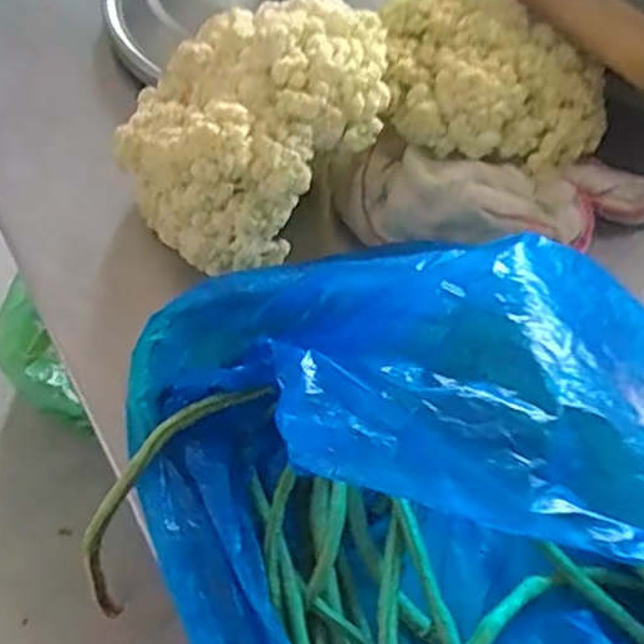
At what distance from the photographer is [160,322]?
0.318 m

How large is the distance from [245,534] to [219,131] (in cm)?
17.8

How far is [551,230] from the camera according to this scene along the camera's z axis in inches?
15.01

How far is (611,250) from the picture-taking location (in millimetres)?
407

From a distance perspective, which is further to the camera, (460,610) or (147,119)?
(147,119)

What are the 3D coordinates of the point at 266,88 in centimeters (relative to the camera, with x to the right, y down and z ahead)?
(-2.6, -11.1, 35.3)

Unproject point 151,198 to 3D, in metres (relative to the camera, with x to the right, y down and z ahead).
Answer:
(-0.089, -0.064, 0.388)

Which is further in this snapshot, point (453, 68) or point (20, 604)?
point (20, 604)

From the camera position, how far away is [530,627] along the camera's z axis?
269 mm

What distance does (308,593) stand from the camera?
0.279 metres

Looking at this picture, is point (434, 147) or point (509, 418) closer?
point (509, 418)

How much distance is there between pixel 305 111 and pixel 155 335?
0.407ft

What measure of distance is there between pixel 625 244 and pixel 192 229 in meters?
0.236

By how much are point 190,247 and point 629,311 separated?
20.7 cm

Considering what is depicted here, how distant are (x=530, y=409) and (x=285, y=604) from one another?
0.430 feet

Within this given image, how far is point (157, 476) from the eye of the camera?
30.0cm

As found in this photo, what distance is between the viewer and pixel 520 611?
276 millimetres

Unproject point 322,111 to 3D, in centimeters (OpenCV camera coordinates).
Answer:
(0.0, -9.8, 34.6)

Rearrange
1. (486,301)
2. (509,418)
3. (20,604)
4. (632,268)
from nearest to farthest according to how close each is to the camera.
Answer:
(509,418), (486,301), (632,268), (20,604)

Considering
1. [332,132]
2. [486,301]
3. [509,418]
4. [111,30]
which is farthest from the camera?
[111,30]

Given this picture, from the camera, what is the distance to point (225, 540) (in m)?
0.278

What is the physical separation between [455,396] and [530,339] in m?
0.028

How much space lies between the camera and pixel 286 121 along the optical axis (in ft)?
1.141
